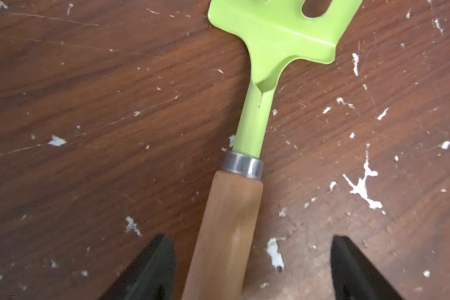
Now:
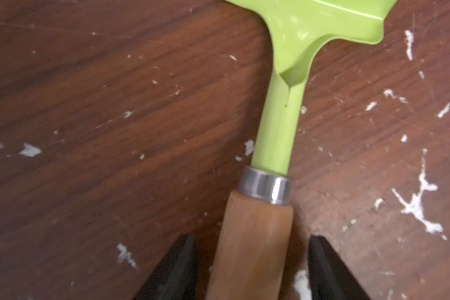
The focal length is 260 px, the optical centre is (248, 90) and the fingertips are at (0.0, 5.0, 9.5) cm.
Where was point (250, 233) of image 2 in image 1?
[229, 198]
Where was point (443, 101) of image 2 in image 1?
[381, 107]
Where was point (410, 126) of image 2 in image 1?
[356, 126]
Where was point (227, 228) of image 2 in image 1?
[213, 196]
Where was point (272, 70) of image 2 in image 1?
[250, 81]
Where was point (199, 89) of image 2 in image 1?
[193, 95]
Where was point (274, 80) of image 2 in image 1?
[251, 88]
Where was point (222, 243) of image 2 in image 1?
[209, 208]
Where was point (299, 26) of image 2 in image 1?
[271, 48]
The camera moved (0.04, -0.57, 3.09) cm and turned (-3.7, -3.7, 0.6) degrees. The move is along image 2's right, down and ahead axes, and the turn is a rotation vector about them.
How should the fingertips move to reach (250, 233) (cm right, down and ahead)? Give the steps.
Match in image 1: (229, 198)
Lens distortion: small
Corrected for the turn = (229, 198) rotated by (3.7, 3.7, -0.6) degrees = (247, 179)
Shift in y = 179 - 233 = -54 px
Pixels from centre = 179 - 90 = 89 px
Depth = (focal length * move down - pixels from centre * move ahead) / shift = (260 * (-0.57) - 89 * 3.09) / (-54) = (-148.2 - 275.01) / (-54) = -423.21 / (-54) = 7.8 cm
Right of the camera ~ 0.0 cm
Down from the camera ~ 4.0 cm
From the fingertips = (right, down, depth) - fingertips = (0.0, 4.0, 7.8) - (0.0, 5.0, 9.5) = (0.0, -1.0, -1.7) cm
Between the fingers? maybe
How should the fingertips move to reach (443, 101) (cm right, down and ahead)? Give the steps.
Match in image 1: (381, 107)
Lens distortion: small
Corrected for the turn = (381, 107) rotated by (3.7, 3.7, -0.6) degrees = (403, 89)
Shift in x = 403 - 443 = -40 px
Pixels from centre = 403 - 248 = 155 px
Depth = (focal length * move right - pixels from centre * move ahead) / shift = (260 * 0.04 - 155 * 3.09) / (-40) = (10.4 - 478.95) / (-40) = -468.55 / (-40) = 11.7 cm
Right of the camera = (x - centre x) * depth / focal length = (443 - 248) * 11.7 / 260 = 8.8 cm
Down from the camera = (y - centre y) * depth / focal length = (101 - 90) * 11.7 / 260 = 0.5 cm
From the fingertips = (right, down, depth) - fingertips = (8.8, 0.5, 11.7) - (0.0, 5.0, 9.5) = (8.8, -4.5, 2.2) cm
Between the fingers? no
